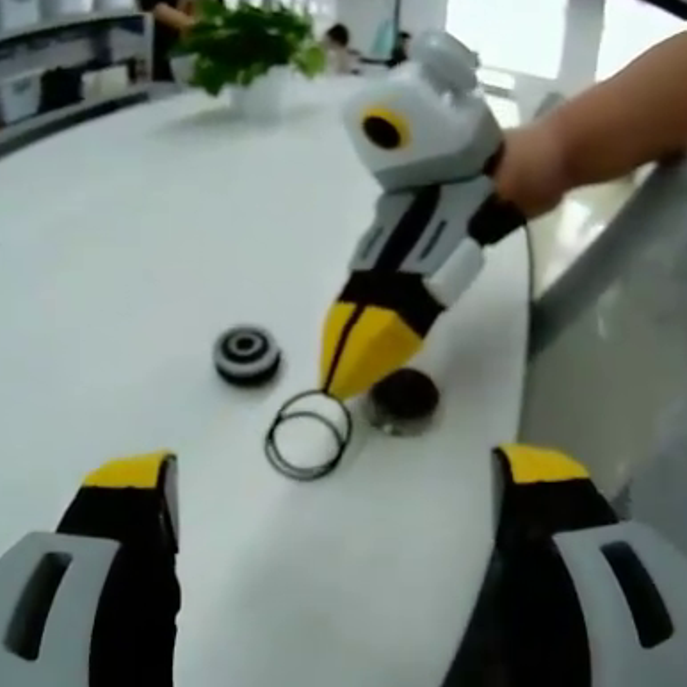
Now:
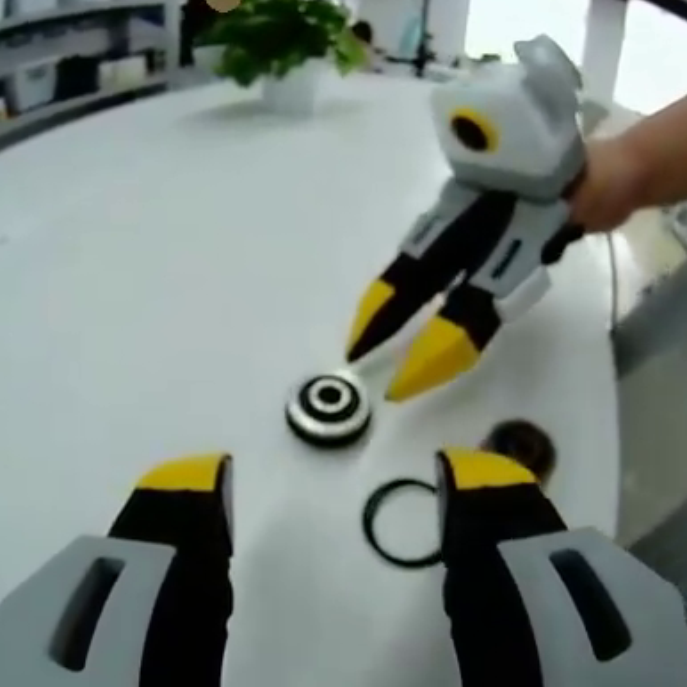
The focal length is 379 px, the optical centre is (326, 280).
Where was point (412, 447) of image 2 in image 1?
[317, 388]
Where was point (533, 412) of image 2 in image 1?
[434, 364]
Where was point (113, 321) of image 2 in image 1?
[91, 300]
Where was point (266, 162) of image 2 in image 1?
[228, 166]
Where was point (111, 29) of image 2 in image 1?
[93, 39]
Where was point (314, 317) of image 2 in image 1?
[250, 290]
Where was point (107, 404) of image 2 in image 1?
[84, 361]
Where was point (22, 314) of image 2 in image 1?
[17, 299]
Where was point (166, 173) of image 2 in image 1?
[140, 179]
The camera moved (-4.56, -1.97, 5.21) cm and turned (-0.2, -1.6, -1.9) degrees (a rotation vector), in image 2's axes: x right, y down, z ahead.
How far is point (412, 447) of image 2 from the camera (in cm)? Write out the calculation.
In image 1: (317, 388)
Lens distortion: too large to triangulate
Estimated depth ~ 17.9 cm
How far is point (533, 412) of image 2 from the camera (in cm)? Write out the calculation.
In image 1: (434, 364)
Lens distortion: too large to triangulate
Estimated depth ~ 19.4 cm
